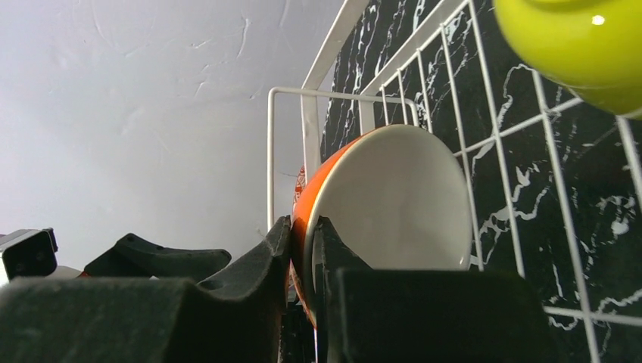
Q: distance between the spot at pixel x=77, y=82 and the spot at pixel x=26, y=159, in cm? Return JSON. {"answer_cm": 16.3}
Determine whether the spot at pixel x=484, y=222 or the spot at pixel x=558, y=38 is closer to the camera. Return JSON. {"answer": "spot at pixel x=558, y=38"}
depth from camera for the spot at pixel x=613, y=91
In cm, please. Return JSON. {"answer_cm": 8.9}
Distance of the spot at pixel x=26, y=159 from the lens, in cm? Return JSON. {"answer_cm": 51.8}
What depth would a depth sensor at the camera report for the spot at pixel x=197, y=49, in cm? Return JSON. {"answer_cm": 49.2}
What distance is the spot at pixel x=77, y=82 from the camera at, in cm? Return JSON. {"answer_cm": 47.8}
What's the distance to the spot at pixel x=559, y=237 from the camera position, in cm? Return JSON. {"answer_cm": 18.2}
